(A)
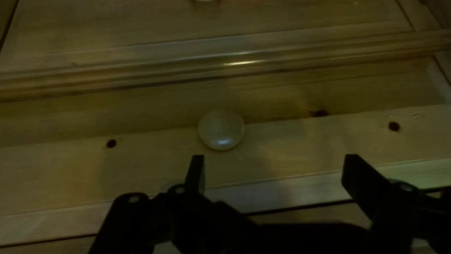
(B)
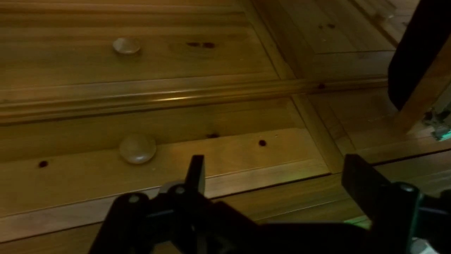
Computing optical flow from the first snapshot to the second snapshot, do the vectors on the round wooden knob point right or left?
left
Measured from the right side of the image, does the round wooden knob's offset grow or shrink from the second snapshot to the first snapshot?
shrink
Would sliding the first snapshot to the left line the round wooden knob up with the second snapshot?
yes
